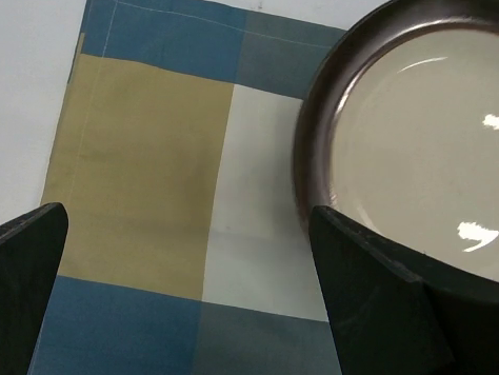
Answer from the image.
The distance between the lens and the plate at pixel (x=428, y=127) is 0.276 meters.
The distance between the lens and the placemat at pixel (x=145, y=160) is 0.357 meters.
Relative to my fingers, the placemat at pixel (x=145, y=160) is on my left.
To reach the plate at pixel (x=428, y=127), the hand has to go right.
